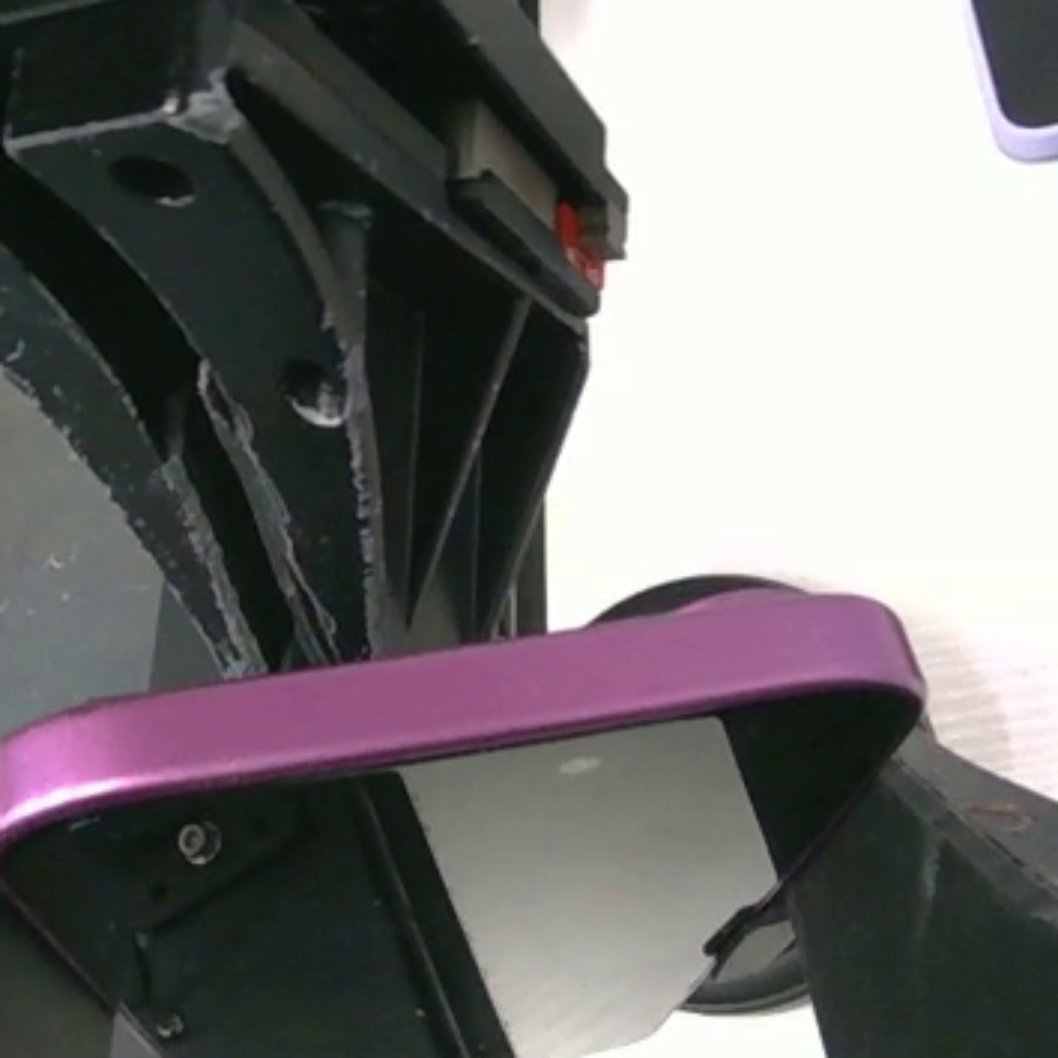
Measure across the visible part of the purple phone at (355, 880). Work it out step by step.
Physical size ≈ 7.4 cm
Edges: (47, 933), (852, 797)
Size in the image = sqrt((852 - 47)^2 + (933 - 797)^2) = 816 px
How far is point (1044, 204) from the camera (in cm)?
37.4
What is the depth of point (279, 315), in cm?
14.1
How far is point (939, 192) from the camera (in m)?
0.39
